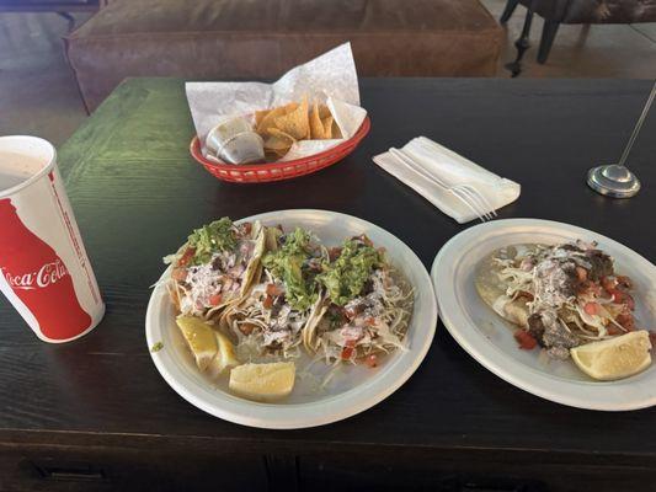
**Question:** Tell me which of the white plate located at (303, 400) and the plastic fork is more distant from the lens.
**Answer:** The plastic fork.

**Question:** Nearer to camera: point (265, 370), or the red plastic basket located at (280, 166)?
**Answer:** Point (265, 370).

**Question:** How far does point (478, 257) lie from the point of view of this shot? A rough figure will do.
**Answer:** 0.73 m.

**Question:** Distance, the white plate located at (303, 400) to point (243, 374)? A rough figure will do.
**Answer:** 0.06 m.

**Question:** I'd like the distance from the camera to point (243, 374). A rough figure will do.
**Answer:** 0.62 m.

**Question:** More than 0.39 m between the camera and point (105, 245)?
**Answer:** Yep.

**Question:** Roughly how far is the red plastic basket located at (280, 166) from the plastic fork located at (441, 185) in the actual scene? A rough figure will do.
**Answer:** 0.20 m.

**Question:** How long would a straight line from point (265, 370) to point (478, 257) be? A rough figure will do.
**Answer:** 0.26 m.

